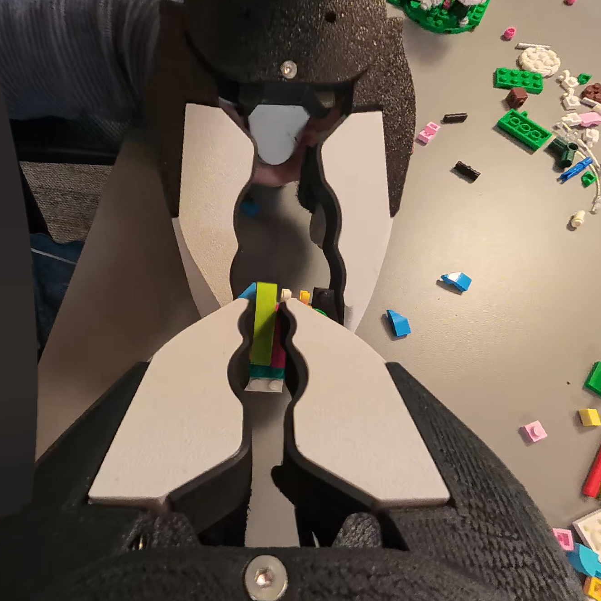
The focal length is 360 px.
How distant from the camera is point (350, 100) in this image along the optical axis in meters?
0.149

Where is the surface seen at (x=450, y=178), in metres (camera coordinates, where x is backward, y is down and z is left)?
(-0.252, -0.077, -0.094)

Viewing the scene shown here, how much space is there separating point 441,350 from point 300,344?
5.01 inches

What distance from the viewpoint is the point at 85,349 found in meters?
0.180

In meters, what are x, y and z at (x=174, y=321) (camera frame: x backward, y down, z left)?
(-0.192, 0.013, 0.070)

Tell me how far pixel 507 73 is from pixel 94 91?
0.284 meters

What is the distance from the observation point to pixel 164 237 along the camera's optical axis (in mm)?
212

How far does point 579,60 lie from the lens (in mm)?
311

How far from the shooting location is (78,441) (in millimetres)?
67

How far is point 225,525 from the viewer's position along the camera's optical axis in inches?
6.07

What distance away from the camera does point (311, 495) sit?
0.226 feet

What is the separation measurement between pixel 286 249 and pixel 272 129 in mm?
70

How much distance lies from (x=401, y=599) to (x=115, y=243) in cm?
21.5

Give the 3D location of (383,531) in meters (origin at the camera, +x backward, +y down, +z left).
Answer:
(-0.060, 0.039, -0.013)

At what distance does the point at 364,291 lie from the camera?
6.11 inches

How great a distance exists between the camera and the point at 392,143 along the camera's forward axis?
151 millimetres
